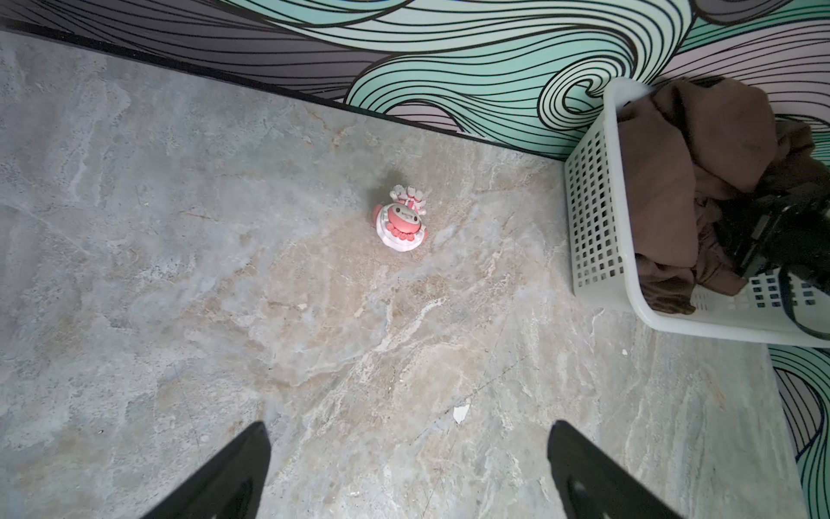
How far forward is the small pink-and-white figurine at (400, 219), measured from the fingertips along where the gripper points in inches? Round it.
8 inches.
